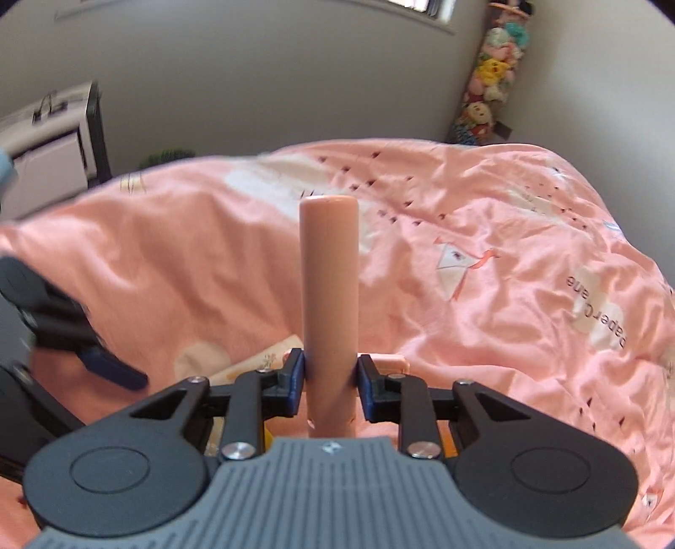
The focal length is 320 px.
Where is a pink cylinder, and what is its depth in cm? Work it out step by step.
Location: (329, 296)
Opposite edges: (303, 316), (358, 316)
Span in the image = 358 - 303 = 55 px
True span ≈ 2.2 cm
Distance = focal length * true span / span in the image = 320 * 2.2 / 55 = 12.8 cm
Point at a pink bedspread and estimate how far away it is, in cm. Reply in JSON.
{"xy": [506, 262], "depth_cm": 43.2}
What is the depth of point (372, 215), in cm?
38.1
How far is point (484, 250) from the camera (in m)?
0.439
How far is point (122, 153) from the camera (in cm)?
103.6
